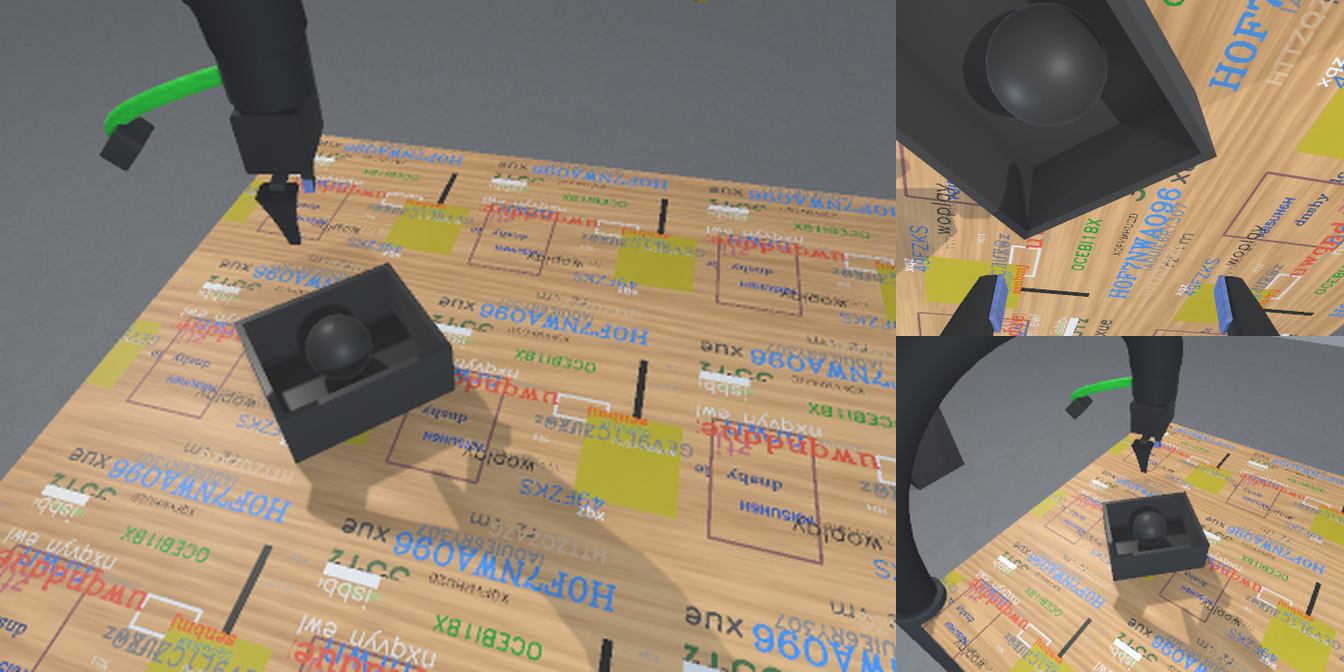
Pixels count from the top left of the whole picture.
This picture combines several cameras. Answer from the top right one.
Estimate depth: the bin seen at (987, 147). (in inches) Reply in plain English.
Relative to the camera, the bin seen at (987, 147) sits at a depth of 11.6in.
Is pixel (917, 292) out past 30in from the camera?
no
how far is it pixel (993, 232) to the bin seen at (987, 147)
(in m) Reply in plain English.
Straight-line distance, pixel (993, 232) to the bin seen at (987, 147): 0.132m.
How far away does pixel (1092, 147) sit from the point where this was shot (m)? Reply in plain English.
The range from the camera to pixel (1092, 147) is 0.314m.
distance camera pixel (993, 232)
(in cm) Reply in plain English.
Measured from the camera, pixel (993, 232) is 39.9cm away.
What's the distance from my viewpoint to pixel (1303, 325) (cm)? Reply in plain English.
Pixel (1303, 325) is at a depth of 57.2cm.
